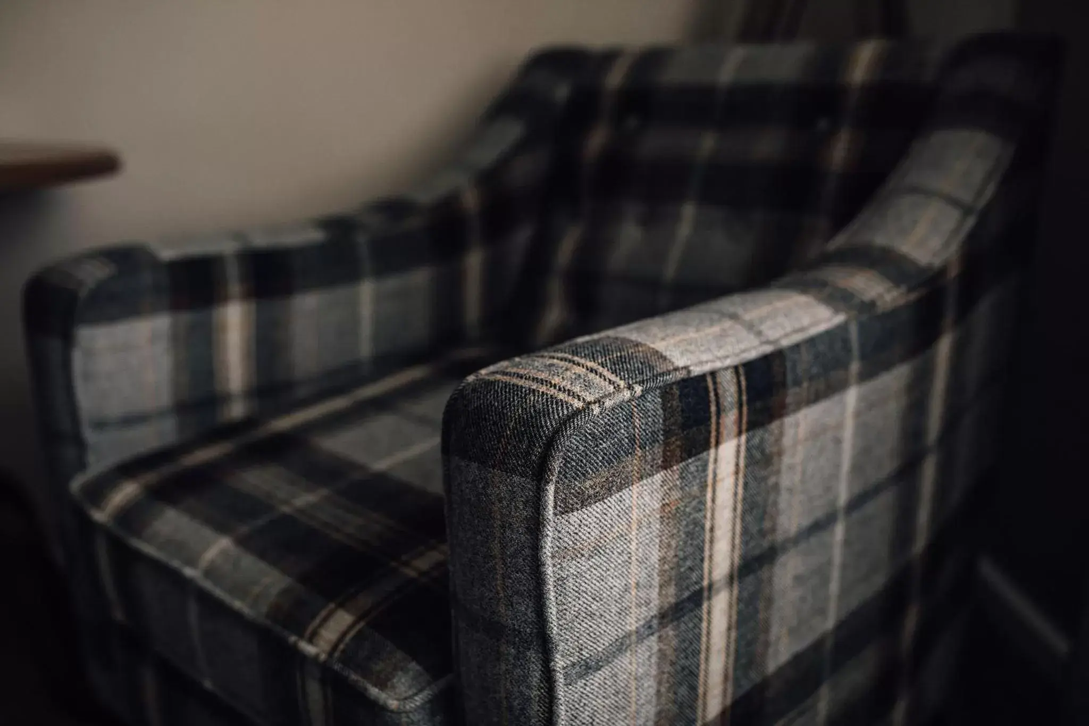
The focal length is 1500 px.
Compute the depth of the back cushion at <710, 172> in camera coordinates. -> 1.762 m
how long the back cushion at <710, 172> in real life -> 0.580 m
